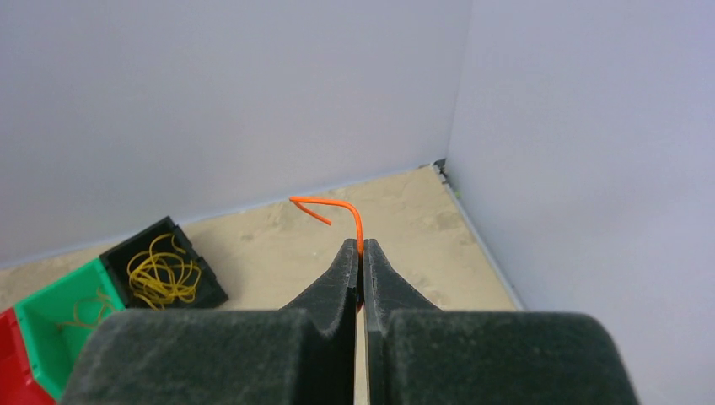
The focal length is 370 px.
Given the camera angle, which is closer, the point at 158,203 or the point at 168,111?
the point at 168,111

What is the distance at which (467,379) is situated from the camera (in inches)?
1.20

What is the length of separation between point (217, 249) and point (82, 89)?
323mm

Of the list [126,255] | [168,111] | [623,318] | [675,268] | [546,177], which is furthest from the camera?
[126,255]

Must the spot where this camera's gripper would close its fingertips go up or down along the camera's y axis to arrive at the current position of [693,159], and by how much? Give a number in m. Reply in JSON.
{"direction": "up", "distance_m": 0.057}

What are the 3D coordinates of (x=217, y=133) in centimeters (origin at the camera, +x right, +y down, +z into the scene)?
(-24.4, -12.5, 60.9)

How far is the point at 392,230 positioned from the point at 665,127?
0.44m

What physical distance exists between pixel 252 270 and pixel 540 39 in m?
0.56

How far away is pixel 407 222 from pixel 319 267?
18.7 centimetres

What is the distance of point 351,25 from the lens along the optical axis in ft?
1.78

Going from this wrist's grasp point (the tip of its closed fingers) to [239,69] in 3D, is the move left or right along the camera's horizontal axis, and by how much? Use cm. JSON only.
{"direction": "left", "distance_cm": 18.4}

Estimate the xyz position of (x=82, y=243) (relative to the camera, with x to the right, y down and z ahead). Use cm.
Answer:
(-54.2, 6.7, 69.5)

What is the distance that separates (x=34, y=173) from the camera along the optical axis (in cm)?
56.9

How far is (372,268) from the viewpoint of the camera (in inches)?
4.20

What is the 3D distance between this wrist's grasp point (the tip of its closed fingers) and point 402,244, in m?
0.53

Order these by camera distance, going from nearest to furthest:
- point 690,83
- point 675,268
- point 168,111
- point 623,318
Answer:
point 690,83
point 675,268
point 623,318
point 168,111

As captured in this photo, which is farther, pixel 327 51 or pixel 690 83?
pixel 327 51

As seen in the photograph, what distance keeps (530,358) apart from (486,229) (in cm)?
70.5

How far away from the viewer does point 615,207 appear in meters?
0.40

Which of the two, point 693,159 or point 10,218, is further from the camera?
point 10,218

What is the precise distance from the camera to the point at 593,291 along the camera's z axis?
18.14 inches

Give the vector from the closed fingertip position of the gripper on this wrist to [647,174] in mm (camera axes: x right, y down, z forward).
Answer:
(276, -48, 201)

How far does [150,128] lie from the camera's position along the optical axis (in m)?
0.57

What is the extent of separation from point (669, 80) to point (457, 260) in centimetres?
39.7

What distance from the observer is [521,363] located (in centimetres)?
3.1

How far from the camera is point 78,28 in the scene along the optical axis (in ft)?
1.48

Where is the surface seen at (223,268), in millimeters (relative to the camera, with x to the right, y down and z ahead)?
(-252, 107, 652)
